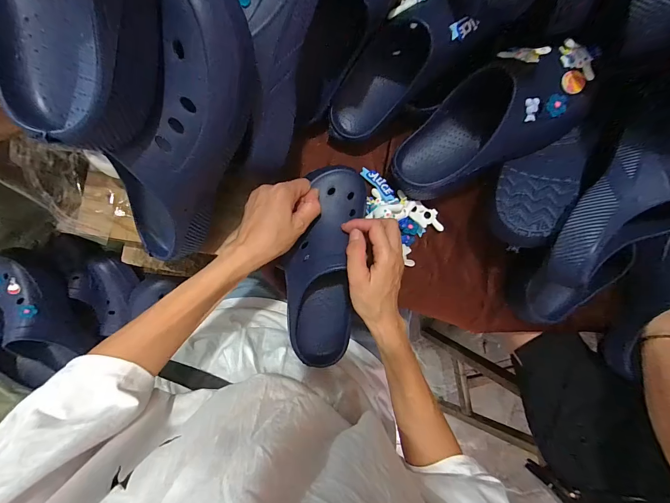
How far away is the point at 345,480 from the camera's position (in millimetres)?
244

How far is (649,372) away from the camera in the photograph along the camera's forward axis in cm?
46.6

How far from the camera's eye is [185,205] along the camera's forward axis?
0.993 feet

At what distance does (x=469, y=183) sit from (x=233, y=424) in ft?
1.365

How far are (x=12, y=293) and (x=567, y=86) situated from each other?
981 mm

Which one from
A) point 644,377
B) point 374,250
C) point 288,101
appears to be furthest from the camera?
point 644,377

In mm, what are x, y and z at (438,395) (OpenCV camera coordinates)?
(399, 556, 1208)

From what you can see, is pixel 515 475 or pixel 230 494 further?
pixel 515 475

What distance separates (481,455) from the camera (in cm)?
127.4

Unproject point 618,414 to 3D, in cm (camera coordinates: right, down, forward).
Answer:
(44.7, 25.6, 49.3)

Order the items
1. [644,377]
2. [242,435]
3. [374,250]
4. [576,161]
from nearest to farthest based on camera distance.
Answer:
1. [242,435]
2. [374,250]
3. [576,161]
4. [644,377]

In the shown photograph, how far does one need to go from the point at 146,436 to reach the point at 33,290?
1.808 ft

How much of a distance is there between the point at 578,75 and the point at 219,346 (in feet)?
1.962

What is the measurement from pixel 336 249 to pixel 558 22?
0.372 metres

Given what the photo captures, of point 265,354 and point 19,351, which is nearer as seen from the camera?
point 265,354

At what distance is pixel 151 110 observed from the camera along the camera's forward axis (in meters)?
0.239

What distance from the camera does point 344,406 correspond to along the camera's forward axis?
0.439 m

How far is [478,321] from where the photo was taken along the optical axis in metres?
0.509

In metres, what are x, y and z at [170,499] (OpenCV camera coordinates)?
(-0.103, 0.155, 0.196)

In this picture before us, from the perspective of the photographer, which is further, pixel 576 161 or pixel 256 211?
pixel 576 161

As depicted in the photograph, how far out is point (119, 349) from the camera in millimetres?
291

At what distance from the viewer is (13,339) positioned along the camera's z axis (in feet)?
1.975

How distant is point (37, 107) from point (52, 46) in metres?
0.046
